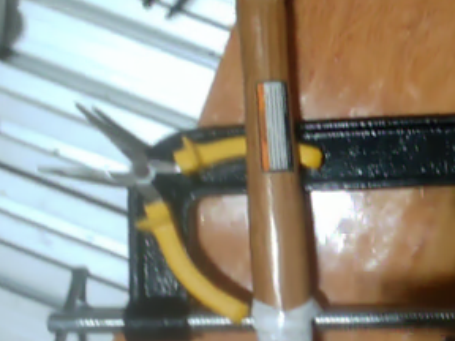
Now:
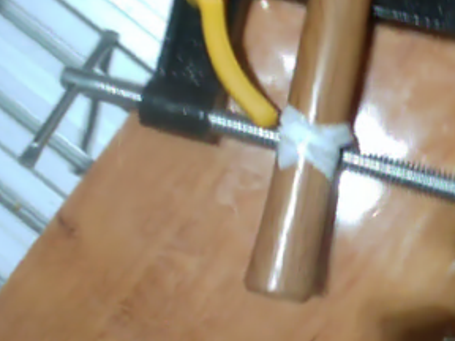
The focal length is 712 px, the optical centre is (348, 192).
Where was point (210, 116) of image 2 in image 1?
[189, 320]
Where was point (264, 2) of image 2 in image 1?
[209, 205]
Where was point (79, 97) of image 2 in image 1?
[69, 335]
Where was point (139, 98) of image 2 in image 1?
[122, 323]
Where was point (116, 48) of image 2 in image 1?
[88, 278]
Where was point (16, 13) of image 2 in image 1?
out of view
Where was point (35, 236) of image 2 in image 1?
out of view
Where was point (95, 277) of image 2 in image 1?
out of view
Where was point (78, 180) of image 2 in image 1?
out of view
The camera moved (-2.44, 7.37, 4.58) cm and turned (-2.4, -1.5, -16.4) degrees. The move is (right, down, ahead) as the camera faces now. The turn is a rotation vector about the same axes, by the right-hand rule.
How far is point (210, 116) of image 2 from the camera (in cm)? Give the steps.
In image 1: (189, 320)
Lens distortion: small
With the camera's turn undone = (189, 320) rotated by (2.4, 1.5, 16.4) degrees = (184, 242)
Disparity in y = 242 - 116 = 126 px
Pixels from centre = 242 - 192 = 50 px
Depth = (focal length * move down - pixels from centre * move ahead) / disparity = (712 * 7.37 - 50 * 4.58) / 126 = (5247.44 - 229) / 126 = 5018.44 / 126 = 39.8 cm
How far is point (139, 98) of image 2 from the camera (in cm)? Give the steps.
In image 1: (122, 323)
Lens distortion: small
With the camera's turn undone = (122, 323) rotated by (2.4, 1.5, 16.4) degrees = (120, 226)
Disparity in y = 226 - 98 = 128 px
Pixels from centre = 226 - 192 = 34 px
Depth = (focal length * move down - pixels from centre * move ahead) / disparity = (712 * 7.37 - 34 * 4.58) / 128 = (5247.44 - 155.72) / 128 = 5091.72 / 128 = 39.8 cm
